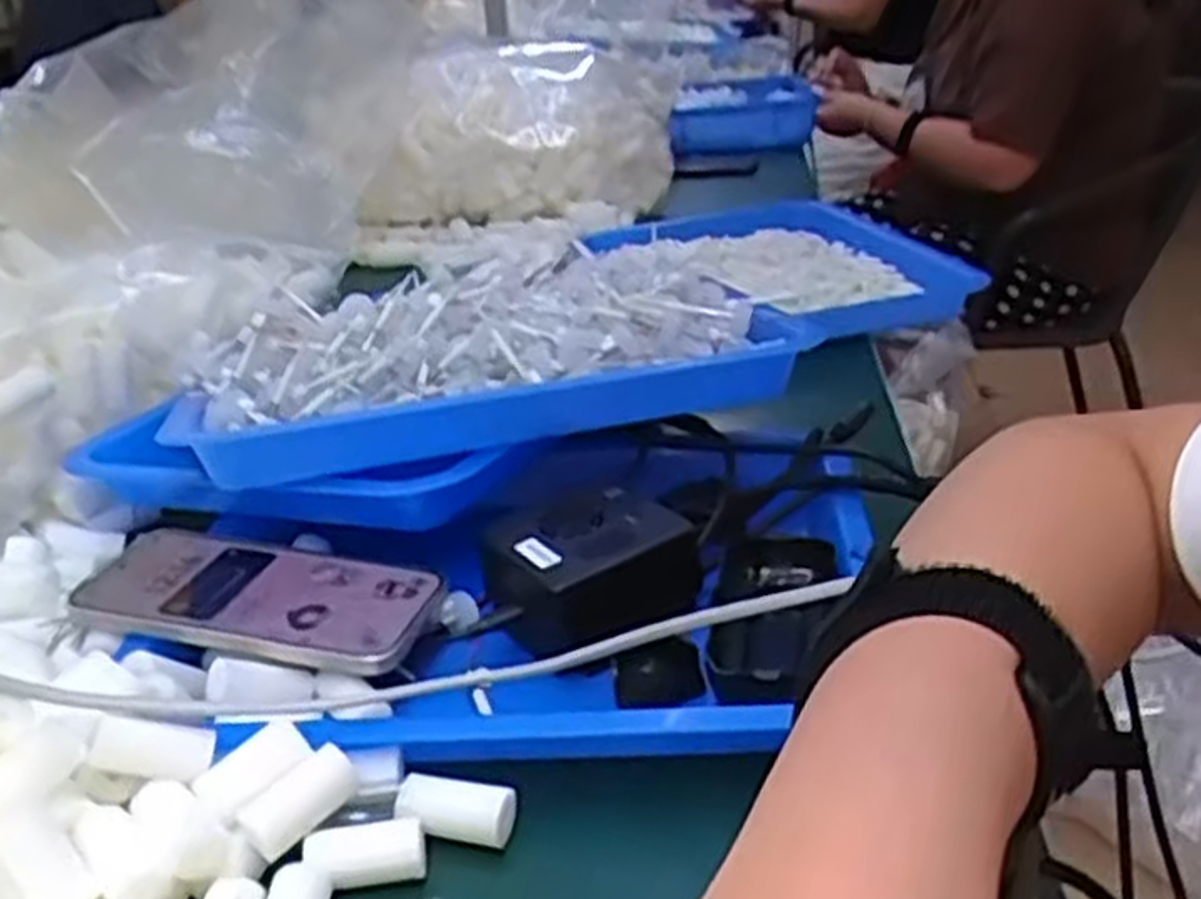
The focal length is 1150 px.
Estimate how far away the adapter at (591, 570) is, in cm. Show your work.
Edges: (487, 595), (695, 527)
Real span ≈ 10.0 cm
Apparent span = √((695 − 487)² + (595 − 527)²) = 219 px
Distance = focal length × real span / apparent span = 1150 × 10.0 / 219 = 52.5 cm
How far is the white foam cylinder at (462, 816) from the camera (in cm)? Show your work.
Edges: (395, 800), (515, 820)
Real span ≈ 4.4 cm
Apparent span = √((515 − 395)² + (820 − 800)²) = 122 px
Distance = focal length × real span / apparent span = 1150 × 4.4 / 122 = 41.5 cm
